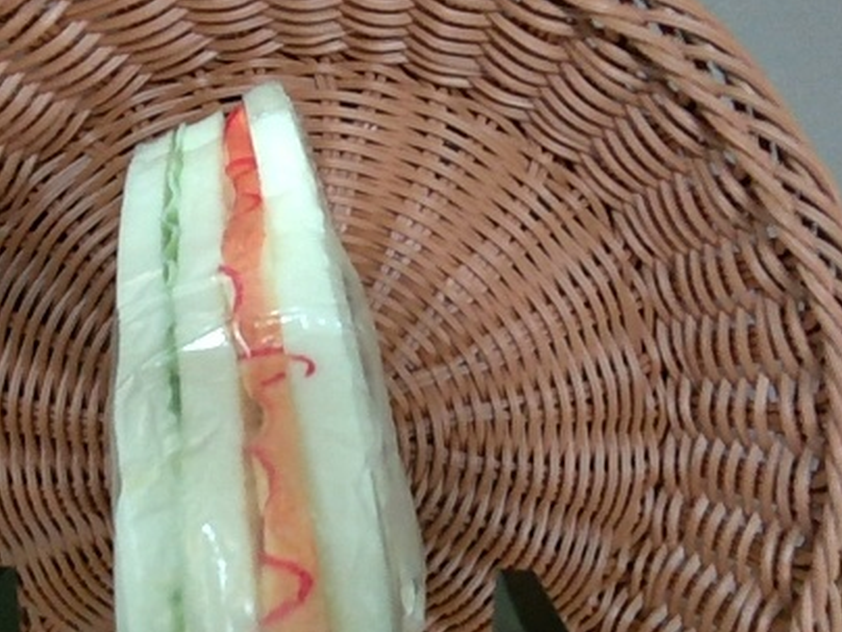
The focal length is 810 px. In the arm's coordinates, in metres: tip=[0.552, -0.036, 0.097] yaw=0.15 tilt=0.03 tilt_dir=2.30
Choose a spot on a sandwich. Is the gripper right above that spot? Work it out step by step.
Sandwich: at (255, 459)
Going straight down, the gripper lands at: (262, 582)
Gap right in the image ≈ 0.001 m
Gap up in the image ≈ 0.031 m
Image right, in the arm's axes = (cos(yaw), sin(yaw)) = (cos(0.15), sin(0.15)) = (0.989, 0.149)
Image up, in the arm's axes = (-sin(yaw), cos(yaw)) = (-0.149, 0.989)
Move = gap right × image right + gap up × image up = 0.001 × (0.989, 0.149) + 0.031 × (-0.149, 0.989) = (-0.004, 0.031) m
Goal = tip + move = (0.552, -0.036) + (-0.004, 0.031) = (0.548, -0.005) m
Distance to move = √((-0.004)² + 0.031²) = 0.031 m
Lined up (within 0.02 m)? 0.031 ≥ 0.02, so no
